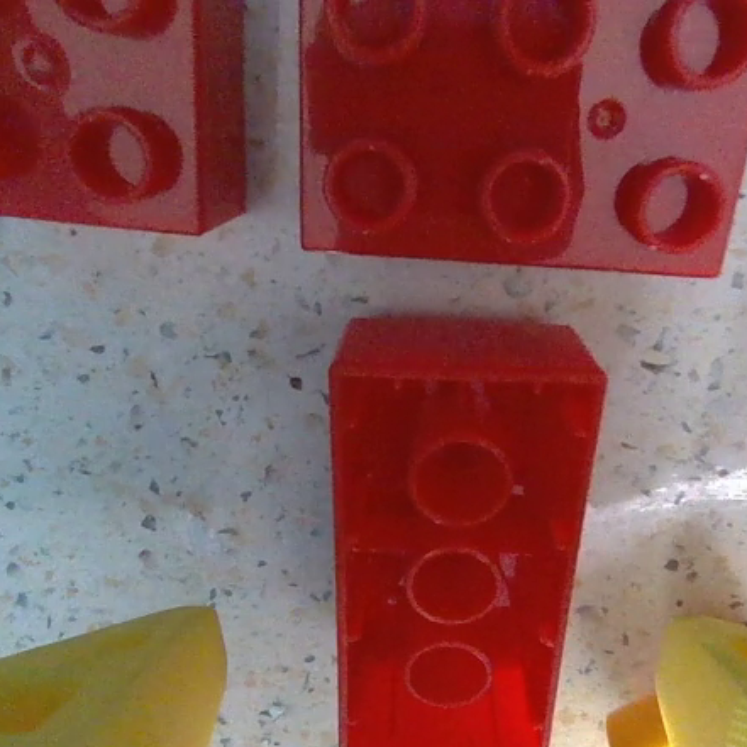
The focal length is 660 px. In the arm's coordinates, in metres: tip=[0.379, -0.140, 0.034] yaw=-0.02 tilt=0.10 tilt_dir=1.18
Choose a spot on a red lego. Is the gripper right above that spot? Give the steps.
Red lego: at (466, 419)
Spot straight below the gripper: (439, 647)
Gap right in the picture ~ 0.003 m
Gap up in the picture ~ 0.037 m
Picture right, in the arm's axes = (cos(yaw), sin(yaw)) = (cos(-0.02), sin(-0.02)) = (1.000, -0.020)
Picture up, in the arm's axes = (-sin(yaw), cos(yaw)) = (0.020, 1.000)
Move = gap right * picture right + gap up * picture up = 0.003 * (1.000, -0.020) + 0.037 * (0.020, 1.000) = (0.004, 0.037) m
Goal = tip + move = (0.379, -0.140) + (0.004, 0.037) = (0.383, -0.103) m
Length of the move = sqrt(0.004**2 + 0.037**2) = 0.037 m
Lined up (within 0.02 m)? 0.037 >= 0.02, so no
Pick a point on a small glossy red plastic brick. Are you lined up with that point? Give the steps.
Small glossy red plastic brick: at (571, 134)
Spot straight below the gripper: (439, 647)
Gap right in the picture ~ 0.015 m
Gap up in the picture ~ 0.067 m
Picture right, in the arm's axes = (cos(yaw), sin(yaw)) = (cos(-0.02), sin(-0.02)) = (1.000, -0.020)
Picture up, in the arm's axes = (-sin(yaw), cos(yaw)) = (0.020, 1.000)
Move = gap right * picture right + gap up * picture up = 0.015 * (1.000, -0.020) + 0.067 * (0.020, 1.000) = (0.016, 0.067) m
Goal = tip + move = (0.379, -0.140) + (0.016, 0.067) = (0.395, -0.073) m
Length of the move = sqrt(0.016**2 + 0.067**2) = 0.069 m
Lined up (within 0.02 m)? 0.069 >= 0.02, so no
